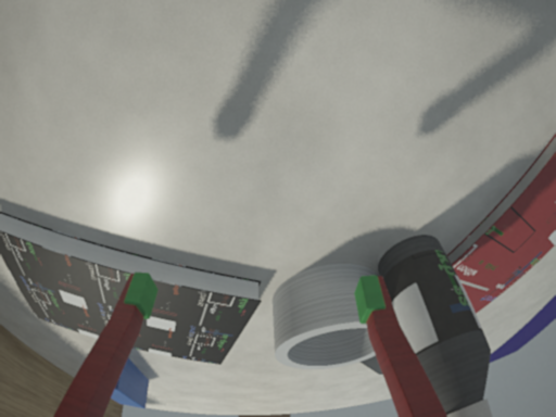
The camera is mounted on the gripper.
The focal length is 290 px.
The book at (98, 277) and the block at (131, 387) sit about 270 millimetres from each other.
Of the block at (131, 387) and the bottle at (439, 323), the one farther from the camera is the block.
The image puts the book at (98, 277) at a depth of 174 millimetres.
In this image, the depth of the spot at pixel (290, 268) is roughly 202 millimetres.
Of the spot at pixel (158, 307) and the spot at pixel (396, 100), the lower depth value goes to the spot at pixel (396, 100).
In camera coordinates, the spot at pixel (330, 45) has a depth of 107 millimetres.
